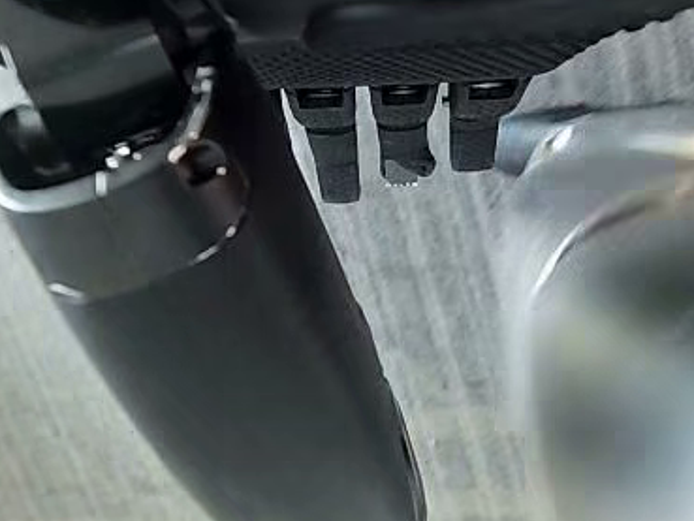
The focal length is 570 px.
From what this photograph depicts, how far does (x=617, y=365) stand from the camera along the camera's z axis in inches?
6.45

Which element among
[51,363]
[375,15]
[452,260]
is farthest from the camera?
[51,363]

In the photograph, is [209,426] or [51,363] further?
[51,363]

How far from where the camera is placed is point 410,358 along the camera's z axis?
2.504 ft

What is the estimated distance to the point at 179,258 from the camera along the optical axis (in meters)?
0.062

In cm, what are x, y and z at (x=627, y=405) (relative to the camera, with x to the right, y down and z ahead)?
(7.6, 3.9, 15.8)

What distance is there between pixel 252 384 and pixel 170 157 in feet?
0.104

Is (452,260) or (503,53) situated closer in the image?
(503,53)

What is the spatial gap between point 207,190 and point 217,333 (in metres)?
0.018

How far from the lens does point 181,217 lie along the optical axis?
60 millimetres

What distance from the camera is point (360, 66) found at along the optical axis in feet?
0.245

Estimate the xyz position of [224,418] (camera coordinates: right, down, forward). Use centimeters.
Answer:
(-1.6, 2.1, 7.6)

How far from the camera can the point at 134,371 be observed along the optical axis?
7.1 centimetres

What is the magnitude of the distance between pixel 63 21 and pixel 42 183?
1.8cm

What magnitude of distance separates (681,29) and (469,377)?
0.458m

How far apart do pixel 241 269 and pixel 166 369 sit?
0.016m

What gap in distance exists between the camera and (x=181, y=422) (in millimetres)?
76

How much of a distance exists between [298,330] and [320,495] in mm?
32

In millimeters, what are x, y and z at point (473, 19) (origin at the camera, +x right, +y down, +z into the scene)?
(13, -25, 58)

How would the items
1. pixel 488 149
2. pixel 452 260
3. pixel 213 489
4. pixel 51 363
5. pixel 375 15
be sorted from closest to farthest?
pixel 375 15
pixel 213 489
pixel 488 149
pixel 452 260
pixel 51 363

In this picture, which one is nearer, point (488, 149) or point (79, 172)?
point (79, 172)

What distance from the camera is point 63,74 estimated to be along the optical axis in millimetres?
56

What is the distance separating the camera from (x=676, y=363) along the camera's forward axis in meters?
0.151
